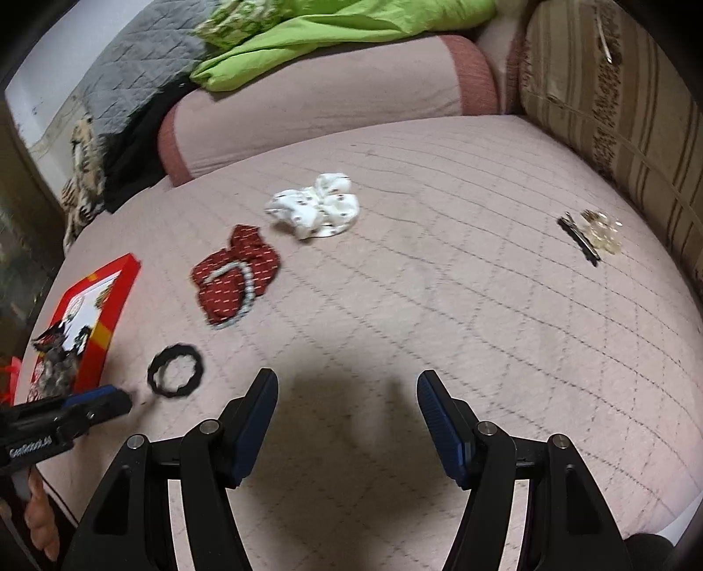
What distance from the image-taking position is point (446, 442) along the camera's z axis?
0.247 feet

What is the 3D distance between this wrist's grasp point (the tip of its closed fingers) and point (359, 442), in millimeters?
44

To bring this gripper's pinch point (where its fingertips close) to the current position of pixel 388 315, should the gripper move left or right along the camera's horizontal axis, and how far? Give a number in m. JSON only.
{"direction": "right", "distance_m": 0.028}

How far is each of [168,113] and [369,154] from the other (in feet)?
1.854

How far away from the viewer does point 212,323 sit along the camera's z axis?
0.708ft

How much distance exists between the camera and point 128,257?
0.934 feet

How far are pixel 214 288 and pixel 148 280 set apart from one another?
0.556 feet

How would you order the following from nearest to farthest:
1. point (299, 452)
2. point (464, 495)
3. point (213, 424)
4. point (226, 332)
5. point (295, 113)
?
point (213, 424) < point (464, 495) < point (299, 452) < point (226, 332) < point (295, 113)

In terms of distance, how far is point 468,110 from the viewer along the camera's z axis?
40.6 cm

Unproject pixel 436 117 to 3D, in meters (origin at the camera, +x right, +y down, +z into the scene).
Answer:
(0.180, -0.372, 0.426)

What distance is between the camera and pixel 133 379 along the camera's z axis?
19.6cm

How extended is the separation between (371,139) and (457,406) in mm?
411

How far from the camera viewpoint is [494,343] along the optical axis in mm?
152

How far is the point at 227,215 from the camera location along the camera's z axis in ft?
1.057

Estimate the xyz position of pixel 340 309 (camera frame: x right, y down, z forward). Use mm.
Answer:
(-5, 5, 197)

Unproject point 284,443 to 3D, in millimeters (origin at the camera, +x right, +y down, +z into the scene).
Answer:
(-38, 86, 146)

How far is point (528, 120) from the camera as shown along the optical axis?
369 mm

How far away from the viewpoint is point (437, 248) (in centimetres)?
21.0

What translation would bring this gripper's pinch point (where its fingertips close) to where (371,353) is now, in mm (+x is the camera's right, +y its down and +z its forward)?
(15, -4, 42)

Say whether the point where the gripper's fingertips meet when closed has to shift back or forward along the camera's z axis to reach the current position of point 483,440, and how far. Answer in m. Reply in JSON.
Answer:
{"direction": "back", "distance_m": 0.062}

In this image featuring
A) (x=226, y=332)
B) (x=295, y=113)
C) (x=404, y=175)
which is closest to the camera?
(x=226, y=332)

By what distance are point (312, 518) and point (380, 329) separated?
0.425ft

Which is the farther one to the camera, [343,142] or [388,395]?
[343,142]

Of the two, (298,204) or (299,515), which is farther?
(298,204)

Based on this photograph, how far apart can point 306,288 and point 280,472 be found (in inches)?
5.51

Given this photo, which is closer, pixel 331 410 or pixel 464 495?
pixel 464 495

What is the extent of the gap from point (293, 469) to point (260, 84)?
23.99 inches
